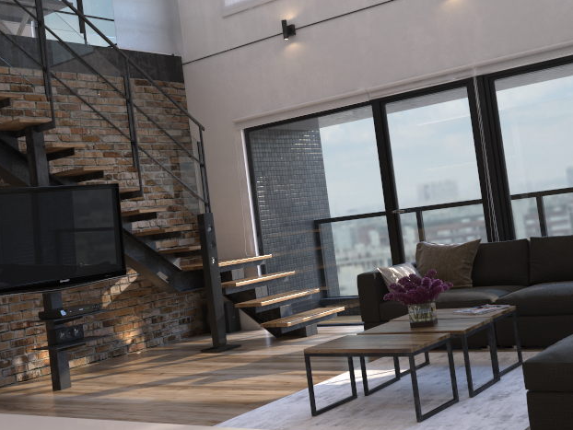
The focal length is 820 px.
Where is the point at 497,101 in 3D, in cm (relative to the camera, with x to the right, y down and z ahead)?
(176, -94, 672)

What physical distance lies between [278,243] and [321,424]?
13.7ft

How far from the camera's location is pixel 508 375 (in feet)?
15.3

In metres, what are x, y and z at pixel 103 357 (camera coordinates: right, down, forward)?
(-1.66, 1.30, 7.53)

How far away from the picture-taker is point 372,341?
4.27 metres

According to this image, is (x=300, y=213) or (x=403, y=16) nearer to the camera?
(x=403, y=16)

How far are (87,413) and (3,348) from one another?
191 cm

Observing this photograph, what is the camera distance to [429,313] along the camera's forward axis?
452cm

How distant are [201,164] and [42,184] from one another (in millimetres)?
1586

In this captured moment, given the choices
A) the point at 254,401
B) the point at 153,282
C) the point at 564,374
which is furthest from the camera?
the point at 153,282

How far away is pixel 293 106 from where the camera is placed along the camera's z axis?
7832mm

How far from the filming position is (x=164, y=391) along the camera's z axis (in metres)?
5.58

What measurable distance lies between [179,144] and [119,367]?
197 centimetres

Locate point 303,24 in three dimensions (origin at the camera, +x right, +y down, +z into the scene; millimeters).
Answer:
(163, -1826, 7751)

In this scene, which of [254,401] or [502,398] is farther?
[254,401]

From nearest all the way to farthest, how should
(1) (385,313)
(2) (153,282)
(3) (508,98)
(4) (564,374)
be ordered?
1. (4) (564,374)
2. (1) (385,313)
3. (3) (508,98)
4. (2) (153,282)

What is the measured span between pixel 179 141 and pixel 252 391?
110 inches

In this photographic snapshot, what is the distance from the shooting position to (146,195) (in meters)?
8.15

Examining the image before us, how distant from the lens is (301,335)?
7.44 meters

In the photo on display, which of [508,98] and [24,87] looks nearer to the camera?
[508,98]

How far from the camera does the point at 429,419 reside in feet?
12.9

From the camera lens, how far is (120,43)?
799 centimetres

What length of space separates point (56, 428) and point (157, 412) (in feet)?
11.8
